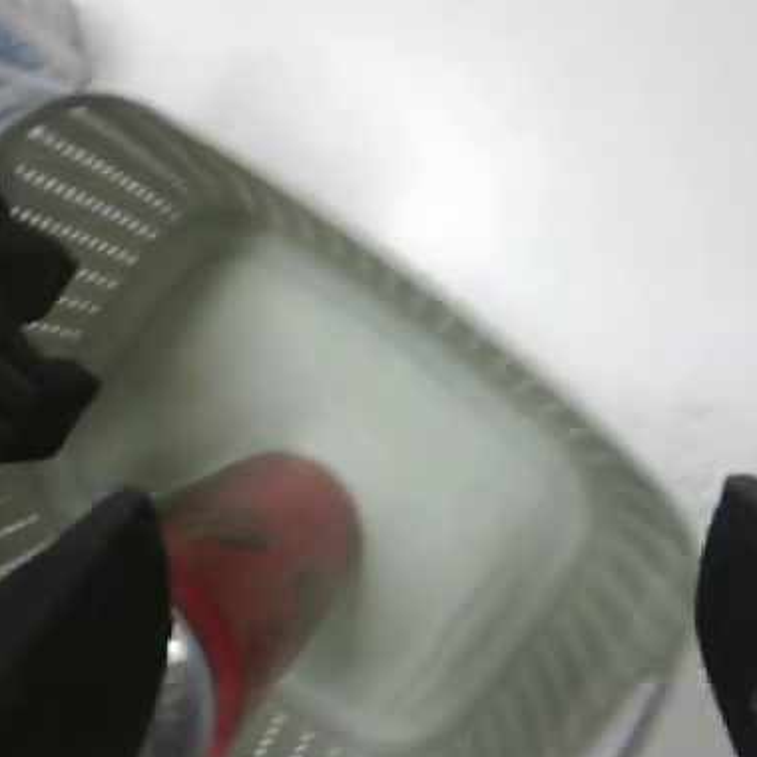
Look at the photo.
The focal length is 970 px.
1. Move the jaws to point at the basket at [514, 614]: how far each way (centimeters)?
Right: 3.4 centimeters, down: 17.6 centimeters.
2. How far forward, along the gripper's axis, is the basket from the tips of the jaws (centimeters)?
20.6 centimeters.
